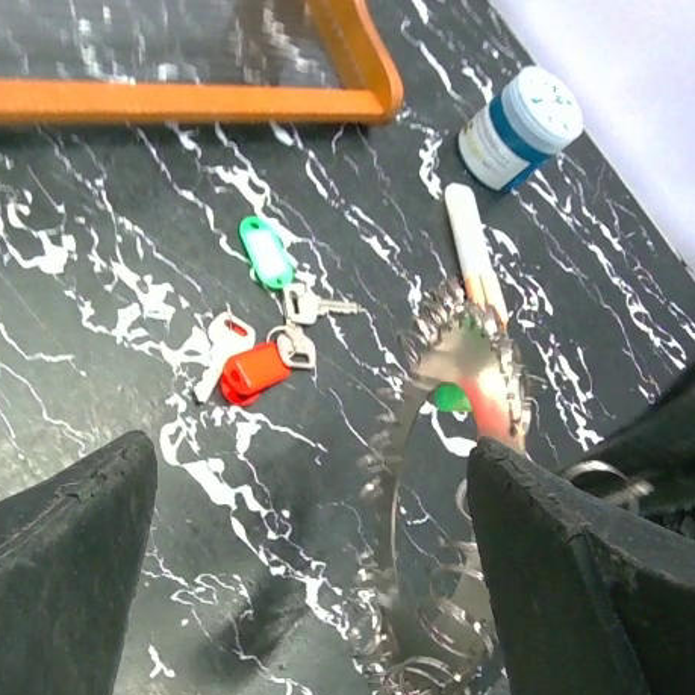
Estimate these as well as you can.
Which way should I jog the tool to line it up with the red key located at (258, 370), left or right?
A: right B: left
B
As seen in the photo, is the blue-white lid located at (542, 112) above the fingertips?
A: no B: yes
B
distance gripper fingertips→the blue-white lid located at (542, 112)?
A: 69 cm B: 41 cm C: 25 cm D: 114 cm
B
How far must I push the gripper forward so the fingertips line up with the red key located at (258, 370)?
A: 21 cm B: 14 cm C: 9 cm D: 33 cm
B
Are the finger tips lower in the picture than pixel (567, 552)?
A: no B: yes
A
